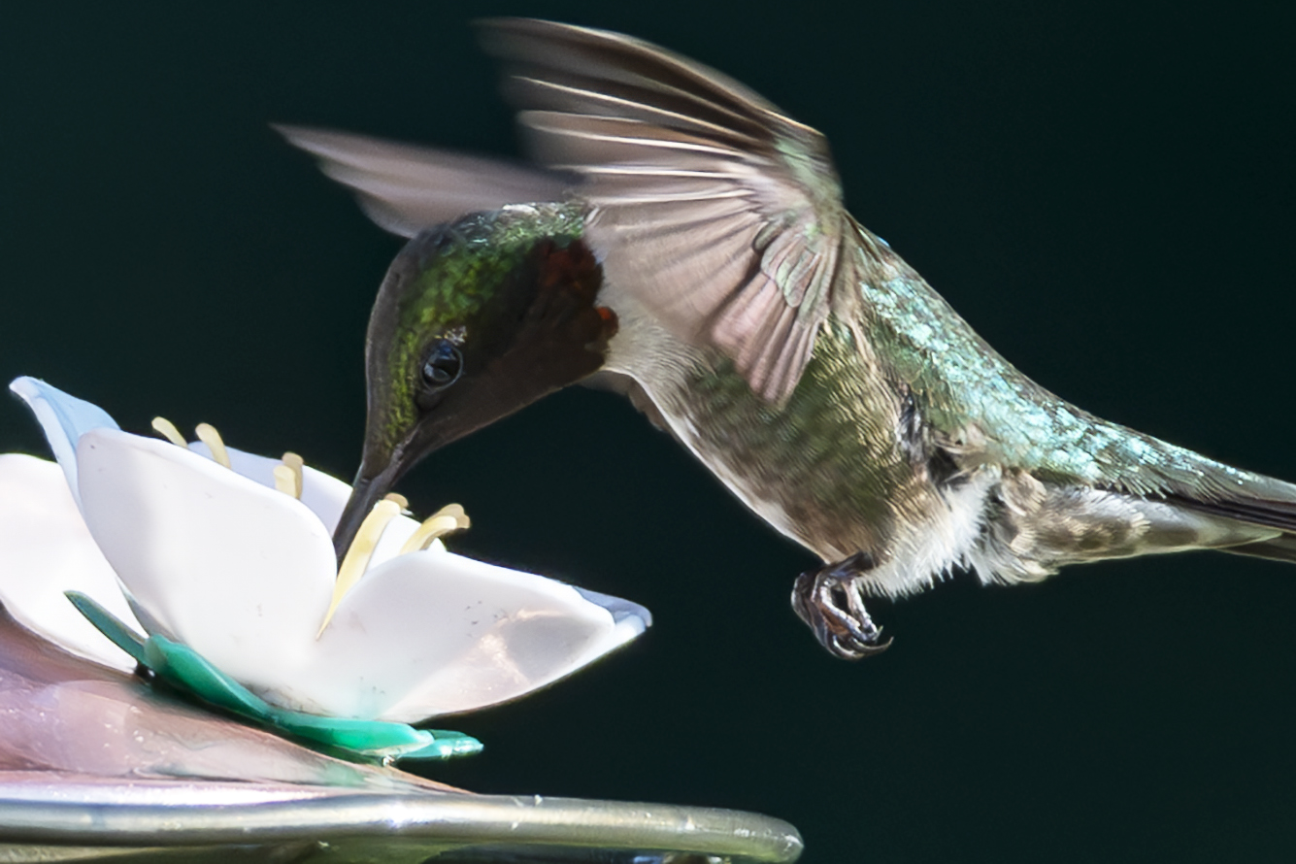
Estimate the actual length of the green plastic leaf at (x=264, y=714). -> 2.8 cm
